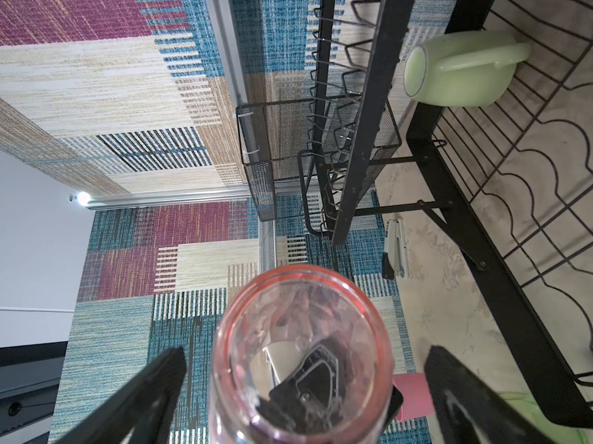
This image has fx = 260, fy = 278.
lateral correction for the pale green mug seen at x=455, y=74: Right: 18.0 cm.
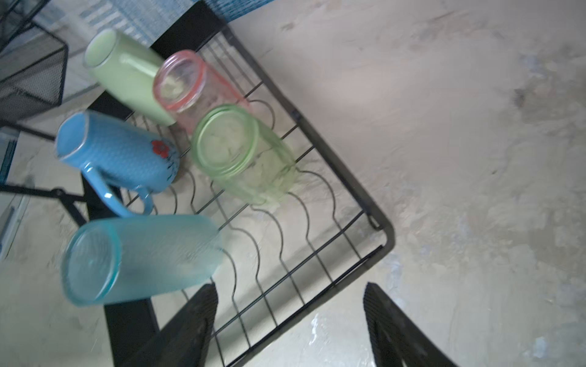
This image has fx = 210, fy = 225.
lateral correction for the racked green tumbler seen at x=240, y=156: Left: 4.2 cm.
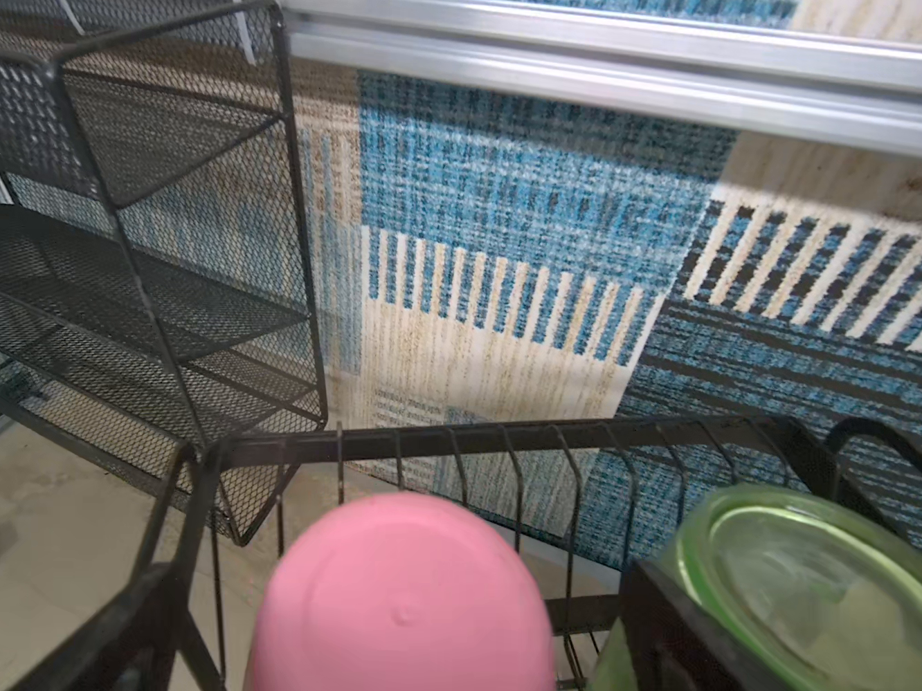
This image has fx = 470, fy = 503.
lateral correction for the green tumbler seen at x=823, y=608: Right: 10.5 cm.
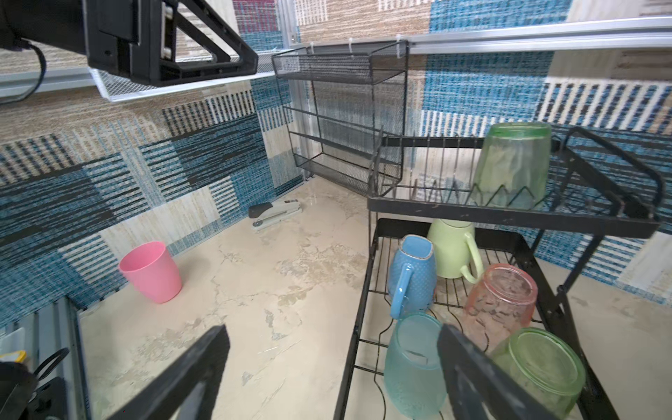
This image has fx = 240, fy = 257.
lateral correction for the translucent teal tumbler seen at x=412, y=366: Right: 8.3 cm.
